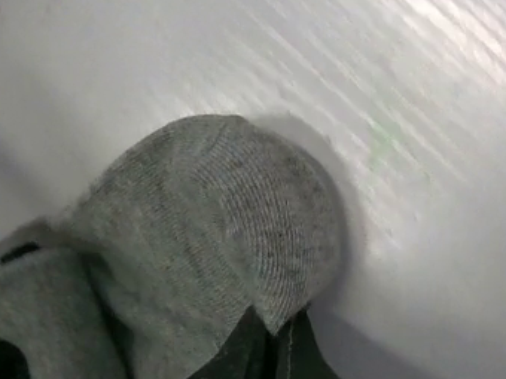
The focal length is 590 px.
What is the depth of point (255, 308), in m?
0.136
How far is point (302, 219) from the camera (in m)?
0.128
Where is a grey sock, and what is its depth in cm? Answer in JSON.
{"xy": [213, 222], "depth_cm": 13.3}
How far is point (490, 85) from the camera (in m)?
0.120
